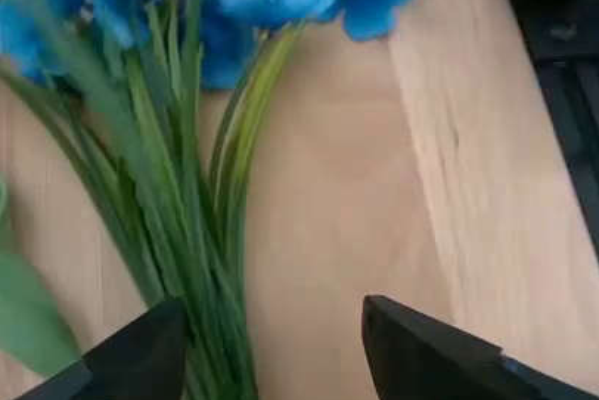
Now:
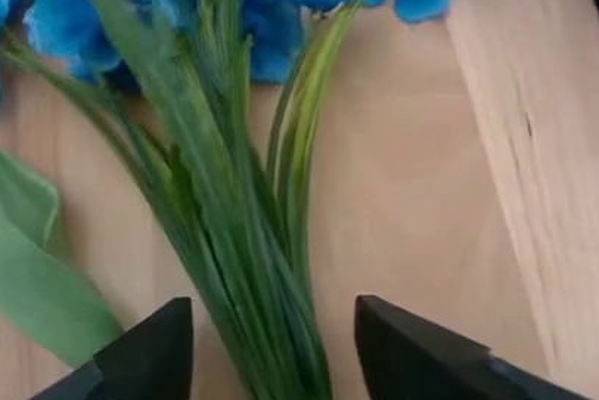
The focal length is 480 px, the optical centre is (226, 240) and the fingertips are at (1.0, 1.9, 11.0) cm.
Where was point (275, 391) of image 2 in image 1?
[205, 383]
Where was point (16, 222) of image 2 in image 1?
out of view
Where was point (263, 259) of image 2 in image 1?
[201, 260]
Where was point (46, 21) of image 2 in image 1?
[8, 24]
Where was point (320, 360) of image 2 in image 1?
[247, 356]
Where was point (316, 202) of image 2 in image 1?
[256, 203]
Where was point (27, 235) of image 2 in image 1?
out of view
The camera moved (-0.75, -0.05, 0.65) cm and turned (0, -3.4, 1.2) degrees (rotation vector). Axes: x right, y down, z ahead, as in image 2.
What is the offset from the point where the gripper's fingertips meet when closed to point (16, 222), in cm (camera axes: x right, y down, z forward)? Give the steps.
In image 1: out of view, so can't triangulate
Depth by eye ≈ 12.1 cm
Right of the camera = (x − centre x) × depth / focal length = (16 − 226) × 12.1 / 480 = -5.3 cm
Down from the camera = (y − centre y) × depth / focal length = (222 − 240) × 12.1 / 480 = -0.5 cm
From the fingertips = (right, down, depth) − fingertips = (-5.3, -0.5, 12.1) − (1.0, 1.9, 11.0) = (-6.3, -2.4, 1.1) cm
If I closed now, would that point be between the fingertips? no
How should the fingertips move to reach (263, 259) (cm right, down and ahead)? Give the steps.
In image 1: (201, 260)
Lens distortion: small
Corrected for the turn = (201, 260) rotated by (0, 3.4, -1.2) degrees = (230, 260)
Parallax in x = 230 − 263 = -33 px
Pixels from centre = 230 − 226 = 4 px
Depth = (focal length × move right − pixels from centre × move ahead) / parallax = (480 × (-0.75) − 4 × 0.65) / (-33) = (-360 − 2.6) / (-33) = -362.6 / (-33) = 11.0 cm
Right of the camera = (x − centre x) × depth / focal length = (263 − 226) × 11.0 / 480 = 0.8 cm
Down from the camera = (y − centre y) × depth / focal length = (259 − 240) × 11.0 / 480 = 0.4 cm
From the fingertips = (right, down, depth) − fingertips = (0.8, 0.4, 11.0) − (1.0, 1.9, 11.0) = (-0.2, -1.5, 0.0) cm
If I closed now, would that point be between the fingertips? maybe
